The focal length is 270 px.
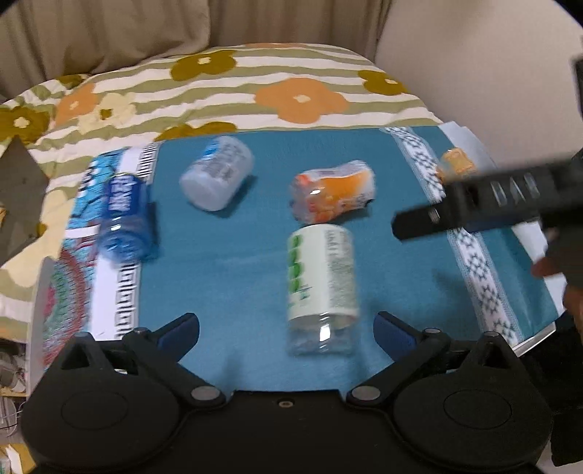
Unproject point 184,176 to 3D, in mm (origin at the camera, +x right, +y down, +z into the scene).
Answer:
(-112, -85, 277)

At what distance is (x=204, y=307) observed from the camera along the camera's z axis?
261 millimetres

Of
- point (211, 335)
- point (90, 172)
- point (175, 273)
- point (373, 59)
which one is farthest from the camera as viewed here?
point (373, 59)

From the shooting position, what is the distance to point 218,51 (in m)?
0.88

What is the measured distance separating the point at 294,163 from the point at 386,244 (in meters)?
0.17

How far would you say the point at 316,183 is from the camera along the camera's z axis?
0.886 feet

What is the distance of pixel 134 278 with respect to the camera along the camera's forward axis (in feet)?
0.88

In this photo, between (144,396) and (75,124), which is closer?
(144,396)

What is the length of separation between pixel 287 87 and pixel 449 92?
2.102ft

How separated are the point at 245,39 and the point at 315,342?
4.665 feet

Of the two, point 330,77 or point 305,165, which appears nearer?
point 305,165

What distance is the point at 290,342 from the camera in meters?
0.25

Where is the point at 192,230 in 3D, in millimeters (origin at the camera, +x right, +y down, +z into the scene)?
(-108, -27, 302)

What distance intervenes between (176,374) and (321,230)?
0.19 metres

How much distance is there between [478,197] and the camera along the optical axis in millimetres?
104

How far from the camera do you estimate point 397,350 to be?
4.34 inches

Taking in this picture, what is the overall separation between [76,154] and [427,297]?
3.152 feet

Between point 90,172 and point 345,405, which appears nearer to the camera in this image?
point 345,405

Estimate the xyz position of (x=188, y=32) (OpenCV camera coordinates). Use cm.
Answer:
(-44.8, -100.7, 87.1)

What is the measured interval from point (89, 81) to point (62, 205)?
76.3cm

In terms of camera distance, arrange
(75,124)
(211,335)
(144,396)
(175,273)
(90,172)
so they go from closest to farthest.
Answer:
(144,396)
(211,335)
(175,273)
(90,172)
(75,124)

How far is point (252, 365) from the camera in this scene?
23.8 centimetres

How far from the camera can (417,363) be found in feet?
0.24
